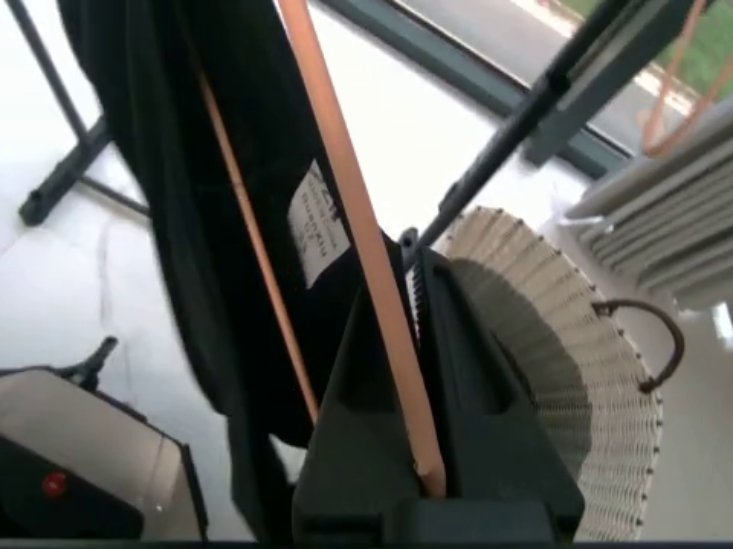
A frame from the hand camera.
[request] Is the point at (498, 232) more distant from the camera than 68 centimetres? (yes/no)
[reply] yes
